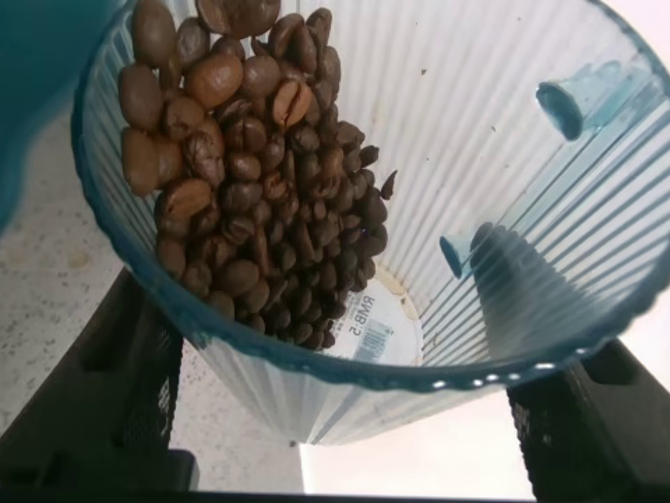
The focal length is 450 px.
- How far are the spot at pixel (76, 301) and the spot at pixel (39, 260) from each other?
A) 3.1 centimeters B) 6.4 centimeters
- A
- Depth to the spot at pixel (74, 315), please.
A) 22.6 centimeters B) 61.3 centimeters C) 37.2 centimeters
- A
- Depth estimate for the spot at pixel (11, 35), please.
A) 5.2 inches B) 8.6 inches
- A
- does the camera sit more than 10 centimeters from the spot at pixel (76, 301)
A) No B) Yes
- B
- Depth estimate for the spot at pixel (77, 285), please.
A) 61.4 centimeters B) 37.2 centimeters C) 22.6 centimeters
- C
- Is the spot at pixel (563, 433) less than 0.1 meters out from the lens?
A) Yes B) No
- A
